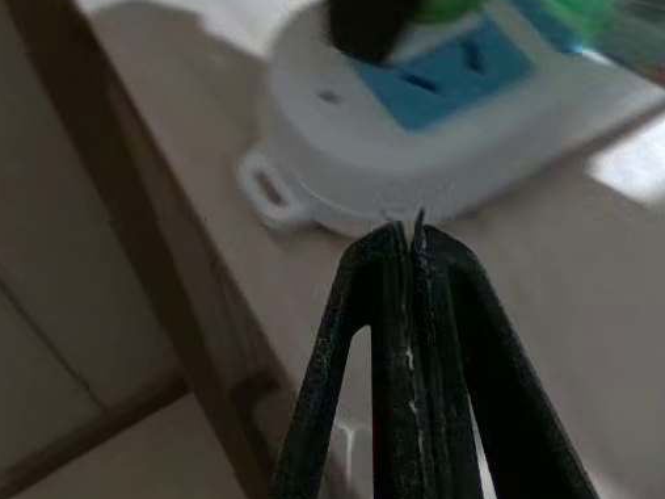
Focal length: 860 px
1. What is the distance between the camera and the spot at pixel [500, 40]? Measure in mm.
200 millimetres
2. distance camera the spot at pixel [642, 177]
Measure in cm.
21.6 centimetres
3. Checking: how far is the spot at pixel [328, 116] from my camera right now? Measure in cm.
19.0 centimetres
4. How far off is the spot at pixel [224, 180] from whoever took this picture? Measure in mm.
235 millimetres
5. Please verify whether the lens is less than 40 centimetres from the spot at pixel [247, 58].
Yep
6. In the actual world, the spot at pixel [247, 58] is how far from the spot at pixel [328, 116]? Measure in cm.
7.8 centimetres
